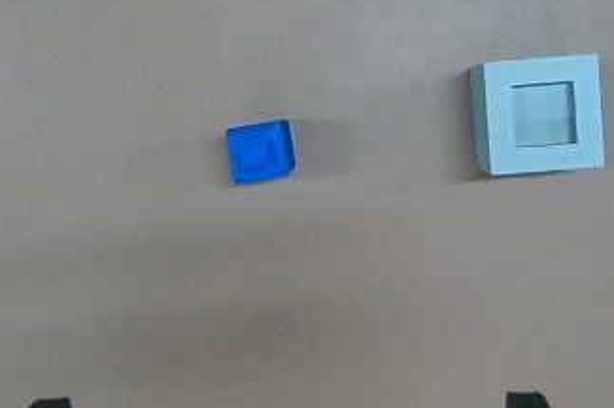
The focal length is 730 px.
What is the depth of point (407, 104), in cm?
66.1
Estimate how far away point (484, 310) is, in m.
0.670
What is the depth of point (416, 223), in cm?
66.7
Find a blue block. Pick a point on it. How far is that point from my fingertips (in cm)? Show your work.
Where the fingertips would meet: pixel (297, 391), depth: about 15.5 cm
Blue block: pixel (261, 148), depth: about 59.5 cm
Ahead = object depth - fingertip depth = 59.5 - 15.5 = 44.0 cm
Right of the fingertips: about -5.6 cm
Down from the fingertips: about -4.7 cm
Distance = sqrt(ahead^2 + right^2 + down^2) = sqrt(44.0^2 + (-5.6)^2 + (-4.7)^2) = 44.6 cm
